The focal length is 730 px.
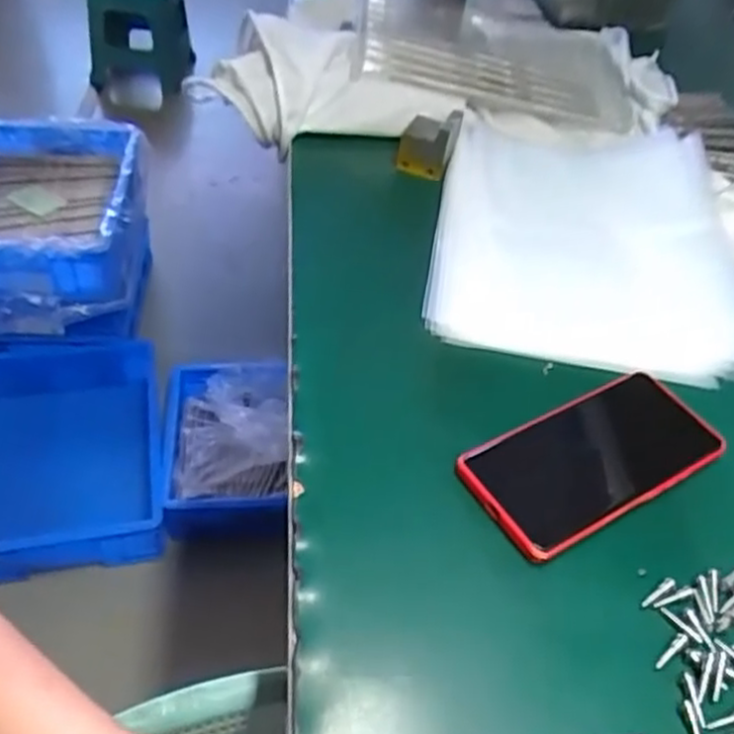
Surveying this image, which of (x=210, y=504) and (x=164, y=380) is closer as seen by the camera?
(x=210, y=504)

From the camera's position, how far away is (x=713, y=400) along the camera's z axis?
667 mm

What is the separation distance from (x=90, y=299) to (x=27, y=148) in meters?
0.322

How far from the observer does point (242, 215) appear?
5.819 ft

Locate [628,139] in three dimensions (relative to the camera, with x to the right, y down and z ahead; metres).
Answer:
(0.244, -0.212, 0.684)

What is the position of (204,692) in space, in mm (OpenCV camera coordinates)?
(-92, 185, 416)

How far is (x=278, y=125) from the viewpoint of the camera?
25.41 inches

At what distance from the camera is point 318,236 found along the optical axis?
2.481 ft

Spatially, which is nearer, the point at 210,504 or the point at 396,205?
the point at 396,205

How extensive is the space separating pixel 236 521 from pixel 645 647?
869 millimetres

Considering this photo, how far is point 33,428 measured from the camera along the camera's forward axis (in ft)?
4.457

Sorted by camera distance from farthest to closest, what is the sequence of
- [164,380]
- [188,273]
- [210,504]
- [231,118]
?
[188,273]
[231,118]
[164,380]
[210,504]

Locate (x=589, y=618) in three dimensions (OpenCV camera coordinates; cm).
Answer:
(11.5, 13.0, 37.9)

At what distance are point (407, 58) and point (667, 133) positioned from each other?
246mm

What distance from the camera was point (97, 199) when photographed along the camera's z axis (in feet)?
4.161

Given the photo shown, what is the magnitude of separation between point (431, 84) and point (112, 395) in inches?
36.31

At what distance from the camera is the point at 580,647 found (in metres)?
0.369

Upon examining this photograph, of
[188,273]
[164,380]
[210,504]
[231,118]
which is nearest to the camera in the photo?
[210,504]

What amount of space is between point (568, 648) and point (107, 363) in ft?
3.701

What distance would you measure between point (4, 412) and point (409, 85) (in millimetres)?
985

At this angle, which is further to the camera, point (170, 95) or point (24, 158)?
point (170, 95)

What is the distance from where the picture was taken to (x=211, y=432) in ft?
3.931

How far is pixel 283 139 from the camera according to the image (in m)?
0.652
